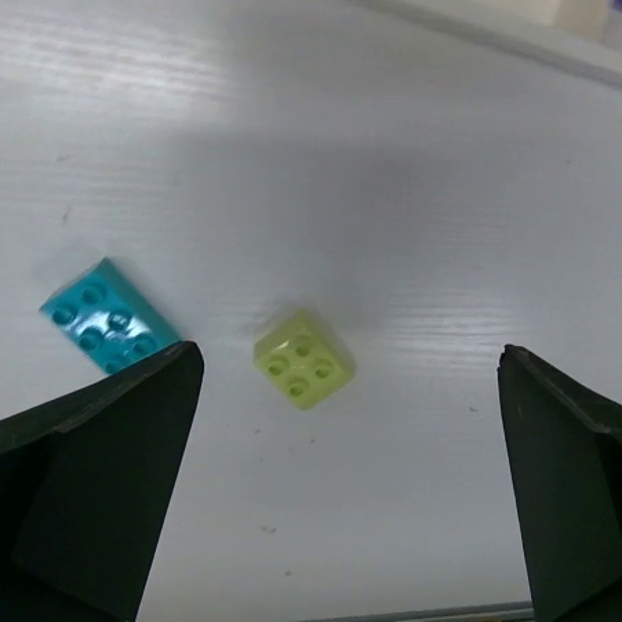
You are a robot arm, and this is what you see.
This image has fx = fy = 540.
[request] how far is the white tray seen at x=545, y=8 away from the gripper tips
Report lengths in cm. A rough figure will do.
[reply] 19
[request] how far forward along the approach axis is the yellow lego relative to the finger tips
Report lengths in cm. A rough figure will do.
[reply] 6
[request] How should I move, left or right, to get my gripper in line with the yellow lego?
[reply] left
